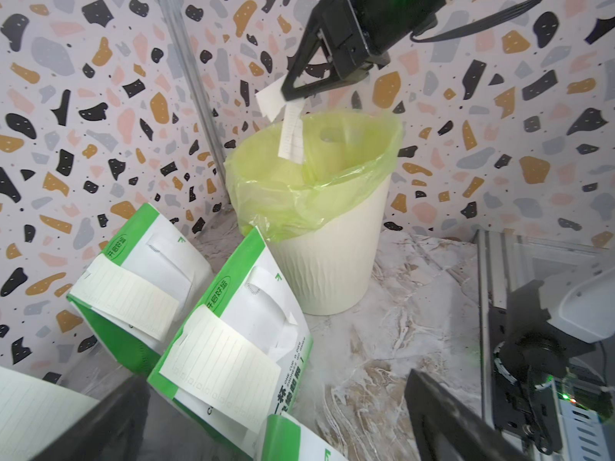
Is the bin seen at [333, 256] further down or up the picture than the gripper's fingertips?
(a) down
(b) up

b

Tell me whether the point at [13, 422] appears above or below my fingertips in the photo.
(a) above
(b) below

b

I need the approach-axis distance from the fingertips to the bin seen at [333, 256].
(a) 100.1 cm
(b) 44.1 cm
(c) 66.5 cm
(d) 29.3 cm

d

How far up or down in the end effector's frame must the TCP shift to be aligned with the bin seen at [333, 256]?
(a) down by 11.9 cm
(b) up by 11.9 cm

a

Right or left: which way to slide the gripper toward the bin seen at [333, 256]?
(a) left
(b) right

b

